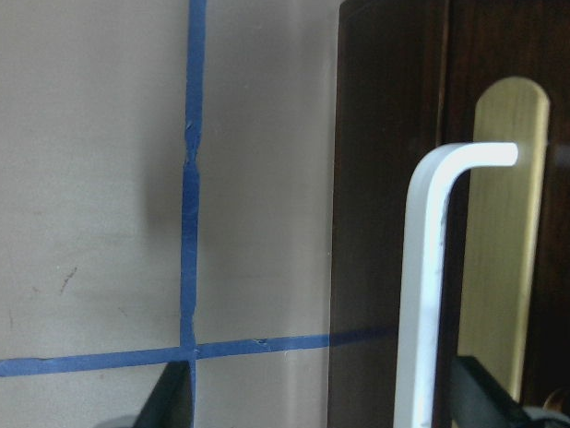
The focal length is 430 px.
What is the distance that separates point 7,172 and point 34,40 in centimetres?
7.5

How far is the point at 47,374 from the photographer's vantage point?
0.858ft

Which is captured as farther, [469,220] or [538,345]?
[469,220]

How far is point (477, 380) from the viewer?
0.411ft

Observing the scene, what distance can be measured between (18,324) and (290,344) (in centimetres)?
17.2

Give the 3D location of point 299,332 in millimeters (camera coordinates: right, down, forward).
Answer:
(10, 85, 305)

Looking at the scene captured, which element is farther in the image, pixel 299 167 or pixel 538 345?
pixel 299 167

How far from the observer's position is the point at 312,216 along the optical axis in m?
0.296

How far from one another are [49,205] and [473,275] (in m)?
0.228

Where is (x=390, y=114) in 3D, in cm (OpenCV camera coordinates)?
(5.4, -5.1, 21.9)

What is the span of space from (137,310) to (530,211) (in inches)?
8.97

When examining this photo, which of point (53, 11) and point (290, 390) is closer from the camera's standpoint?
point (53, 11)

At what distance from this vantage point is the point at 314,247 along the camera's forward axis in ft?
0.984

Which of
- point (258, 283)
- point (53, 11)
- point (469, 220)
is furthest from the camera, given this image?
point (258, 283)

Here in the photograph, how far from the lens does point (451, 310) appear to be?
0.545ft

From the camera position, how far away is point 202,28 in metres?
0.259

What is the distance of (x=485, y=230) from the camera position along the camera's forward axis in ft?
0.491

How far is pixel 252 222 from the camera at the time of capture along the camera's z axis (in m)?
0.285

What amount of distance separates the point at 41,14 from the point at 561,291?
27.7 centimetres

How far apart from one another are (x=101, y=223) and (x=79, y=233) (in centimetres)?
1.4

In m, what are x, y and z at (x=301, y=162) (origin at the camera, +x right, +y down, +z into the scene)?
(0.011, -0.035, 0.289)

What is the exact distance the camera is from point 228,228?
281mm

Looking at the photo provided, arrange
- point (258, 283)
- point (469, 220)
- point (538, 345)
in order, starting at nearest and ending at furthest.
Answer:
1. point (538, 345)
2. point (469, 220)
3. point (258, 283)
